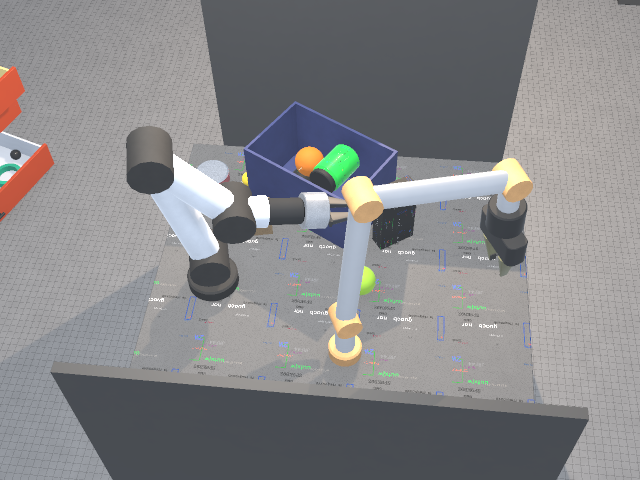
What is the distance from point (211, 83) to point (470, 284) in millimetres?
1845

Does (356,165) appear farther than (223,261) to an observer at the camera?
Yes

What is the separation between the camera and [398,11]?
2111 millimetres

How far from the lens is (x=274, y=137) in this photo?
1.974m

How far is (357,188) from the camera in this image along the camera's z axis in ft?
4.401

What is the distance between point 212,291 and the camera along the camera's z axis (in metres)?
1.805

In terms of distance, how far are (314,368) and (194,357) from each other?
261 mm

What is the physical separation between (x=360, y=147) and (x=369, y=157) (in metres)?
0.032

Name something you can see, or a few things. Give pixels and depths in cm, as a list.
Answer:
- jar [335, 168]: 187.5 cm

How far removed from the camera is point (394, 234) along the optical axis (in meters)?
1.891

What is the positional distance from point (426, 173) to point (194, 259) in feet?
2.170

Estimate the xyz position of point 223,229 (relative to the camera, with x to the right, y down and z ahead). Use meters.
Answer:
(-0.194, -0.021, 1.624)

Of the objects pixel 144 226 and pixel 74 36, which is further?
pixel 74 36

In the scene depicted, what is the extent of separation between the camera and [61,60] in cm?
344.7

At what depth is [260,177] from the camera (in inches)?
75.97

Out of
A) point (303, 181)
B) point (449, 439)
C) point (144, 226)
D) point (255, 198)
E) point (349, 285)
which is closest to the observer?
point (449, 439)

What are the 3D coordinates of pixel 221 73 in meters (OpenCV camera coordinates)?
(-0.286, -0.483, 2.342)

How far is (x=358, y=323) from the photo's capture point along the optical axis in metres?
1.606
